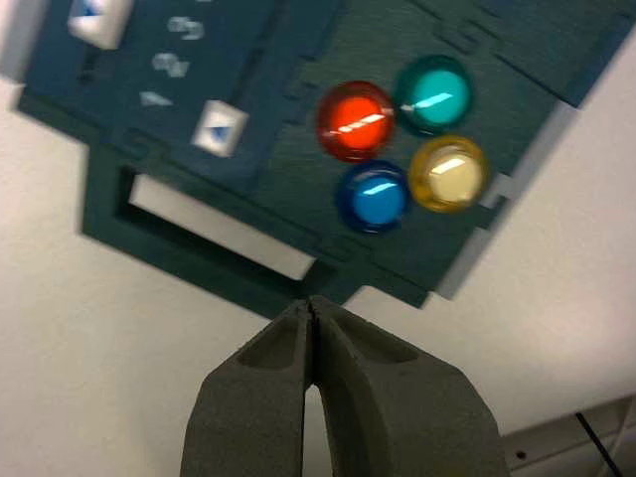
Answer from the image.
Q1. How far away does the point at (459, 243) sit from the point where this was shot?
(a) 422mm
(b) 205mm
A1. b

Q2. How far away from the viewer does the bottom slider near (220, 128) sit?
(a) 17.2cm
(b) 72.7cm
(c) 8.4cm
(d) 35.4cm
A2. a

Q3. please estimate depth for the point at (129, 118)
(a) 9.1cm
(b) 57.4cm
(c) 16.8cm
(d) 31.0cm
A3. c

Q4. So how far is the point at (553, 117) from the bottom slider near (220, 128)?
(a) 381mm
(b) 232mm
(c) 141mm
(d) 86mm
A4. c

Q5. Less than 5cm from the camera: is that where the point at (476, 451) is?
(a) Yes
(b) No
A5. b

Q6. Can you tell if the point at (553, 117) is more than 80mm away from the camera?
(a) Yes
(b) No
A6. a

